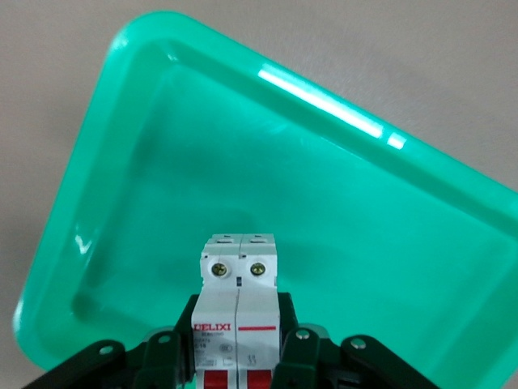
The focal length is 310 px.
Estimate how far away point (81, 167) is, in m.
0.196
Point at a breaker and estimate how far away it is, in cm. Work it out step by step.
Pixel: (236, 316)
Endpoints: (193, 311), (278, 311)
Span in the image = 278 - 193 = 85 px
True span: about 3.6 cm
Depth = focal length * true span / span in the image = 310 * 3.6 / 85 = 13.1 cm
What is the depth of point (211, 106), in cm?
21.0
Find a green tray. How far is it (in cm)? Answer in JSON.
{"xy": [204, 141], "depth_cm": 21.6}
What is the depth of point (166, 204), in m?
0.227
